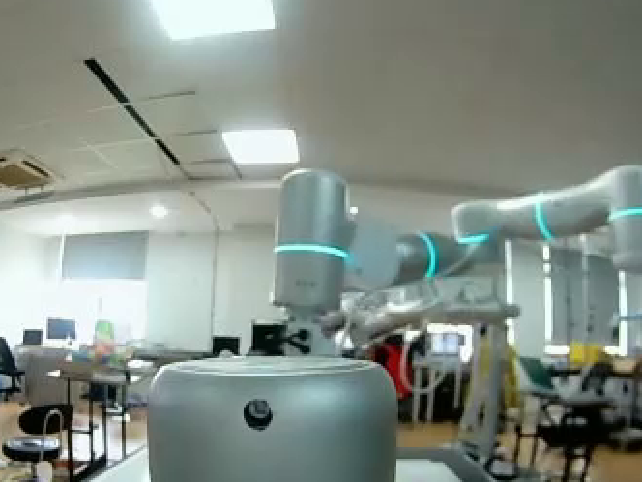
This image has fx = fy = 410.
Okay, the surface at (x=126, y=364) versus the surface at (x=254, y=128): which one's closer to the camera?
the surface at (x=126, y=364)
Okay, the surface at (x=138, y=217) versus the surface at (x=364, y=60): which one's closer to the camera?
the surface at (x=364, y=60)
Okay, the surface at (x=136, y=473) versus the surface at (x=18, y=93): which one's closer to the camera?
the surface at (x=136, y=473)
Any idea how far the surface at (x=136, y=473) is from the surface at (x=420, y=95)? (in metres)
2.79 m
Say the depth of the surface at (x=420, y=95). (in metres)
2.72 m
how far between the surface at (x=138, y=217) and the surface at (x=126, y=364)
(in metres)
2.98 m
